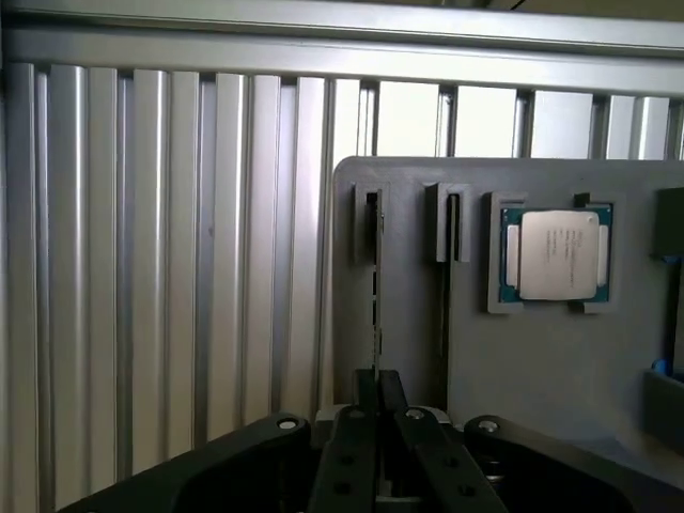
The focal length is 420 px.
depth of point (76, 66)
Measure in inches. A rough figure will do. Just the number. 8
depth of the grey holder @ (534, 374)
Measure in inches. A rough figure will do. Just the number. 8
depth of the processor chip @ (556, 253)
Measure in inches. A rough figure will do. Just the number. 8
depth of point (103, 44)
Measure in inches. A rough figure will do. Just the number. 8
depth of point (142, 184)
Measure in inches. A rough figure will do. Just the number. 8
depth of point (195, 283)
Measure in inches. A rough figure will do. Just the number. 8
